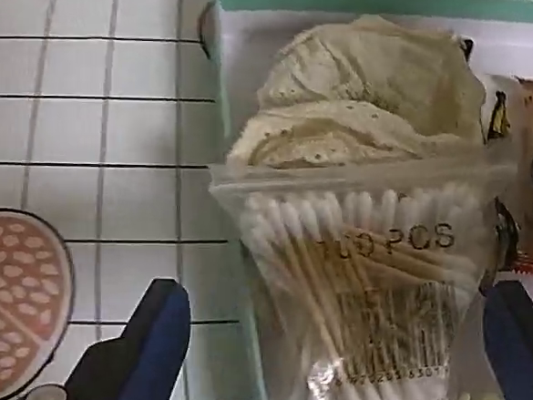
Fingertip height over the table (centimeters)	6.6
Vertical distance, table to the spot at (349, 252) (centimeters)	4.8
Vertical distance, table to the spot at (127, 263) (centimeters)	0.0
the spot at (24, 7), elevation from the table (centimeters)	0.0
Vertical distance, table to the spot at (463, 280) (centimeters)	5.6
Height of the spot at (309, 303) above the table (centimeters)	4.2
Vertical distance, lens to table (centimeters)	19.3
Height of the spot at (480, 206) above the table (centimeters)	5.7
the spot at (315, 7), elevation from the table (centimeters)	2.0
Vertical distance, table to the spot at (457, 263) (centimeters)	5.6
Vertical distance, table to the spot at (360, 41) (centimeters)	4.3
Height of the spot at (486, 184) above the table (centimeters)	5.8
